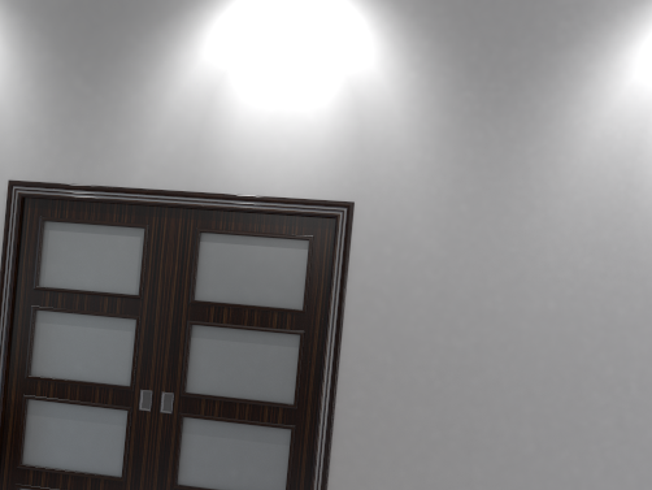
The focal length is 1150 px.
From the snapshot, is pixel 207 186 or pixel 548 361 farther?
pixel 207 186

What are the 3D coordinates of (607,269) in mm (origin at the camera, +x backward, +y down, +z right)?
(-5217, 115, 1236)

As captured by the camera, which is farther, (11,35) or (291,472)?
(11,35)

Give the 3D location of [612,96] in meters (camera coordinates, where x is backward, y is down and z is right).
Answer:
(-5.28, -0.65, 1.26)

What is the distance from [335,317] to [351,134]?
2.82 ft

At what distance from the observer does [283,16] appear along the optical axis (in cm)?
558

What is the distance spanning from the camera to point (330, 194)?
5.46 meters

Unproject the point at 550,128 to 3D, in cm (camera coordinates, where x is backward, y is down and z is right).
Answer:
(-532, -52, 100)

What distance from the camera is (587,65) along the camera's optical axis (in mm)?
5315

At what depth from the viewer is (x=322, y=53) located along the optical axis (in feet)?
18.1

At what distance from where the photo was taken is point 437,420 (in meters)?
5.28

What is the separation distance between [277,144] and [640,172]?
1644 mm

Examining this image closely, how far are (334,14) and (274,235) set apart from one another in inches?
42.2

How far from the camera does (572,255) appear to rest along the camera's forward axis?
525 cm

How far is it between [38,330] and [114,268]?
51 cm

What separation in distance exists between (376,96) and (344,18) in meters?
0.40

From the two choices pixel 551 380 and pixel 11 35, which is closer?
pixel 551 380

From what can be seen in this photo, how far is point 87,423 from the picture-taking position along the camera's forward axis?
5.60 m

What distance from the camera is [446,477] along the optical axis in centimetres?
525

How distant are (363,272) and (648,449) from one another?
1.48 meters

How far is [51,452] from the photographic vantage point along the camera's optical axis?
5618 millimetres
